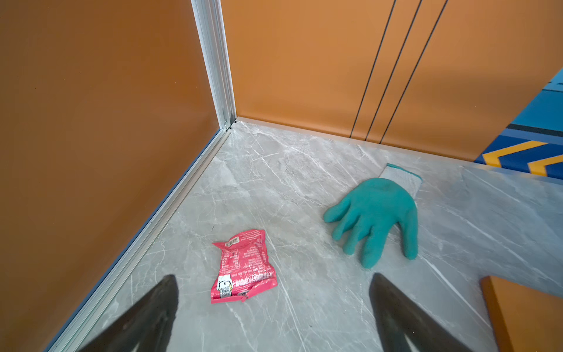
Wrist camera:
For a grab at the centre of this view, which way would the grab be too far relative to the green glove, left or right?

left

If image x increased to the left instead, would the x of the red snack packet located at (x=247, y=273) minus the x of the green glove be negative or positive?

positive

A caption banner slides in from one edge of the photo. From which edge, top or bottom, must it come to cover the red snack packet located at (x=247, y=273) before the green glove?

bottom

